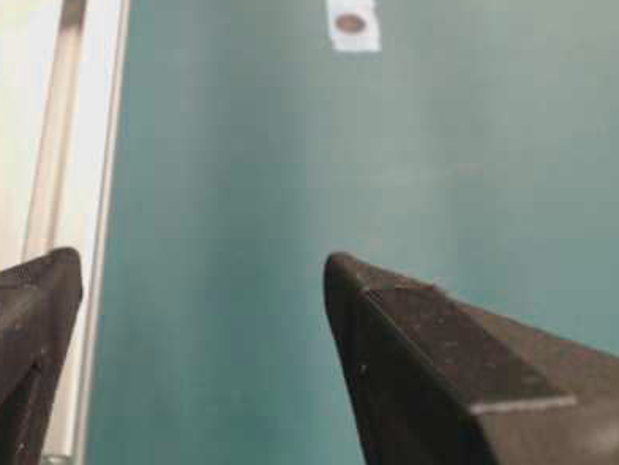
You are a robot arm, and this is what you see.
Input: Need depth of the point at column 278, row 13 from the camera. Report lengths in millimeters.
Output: 377mm.
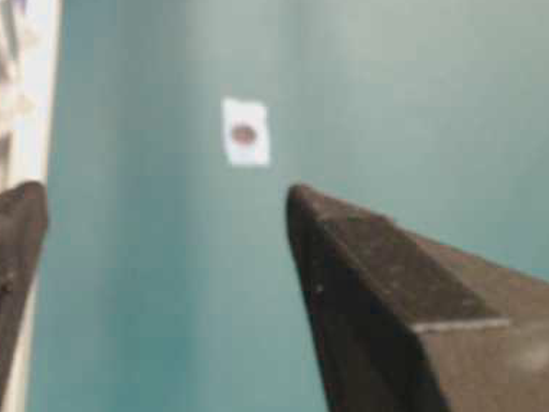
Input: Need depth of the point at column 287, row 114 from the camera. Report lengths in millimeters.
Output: 400mm.
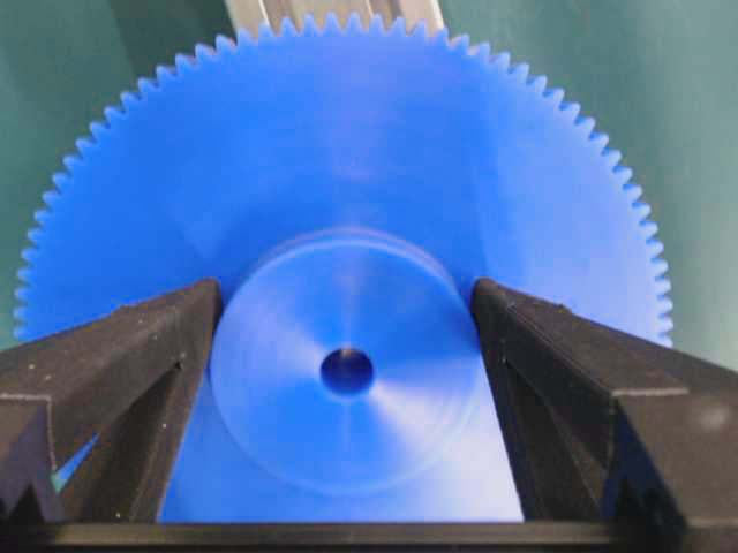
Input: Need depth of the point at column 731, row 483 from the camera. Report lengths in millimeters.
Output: 77mm.
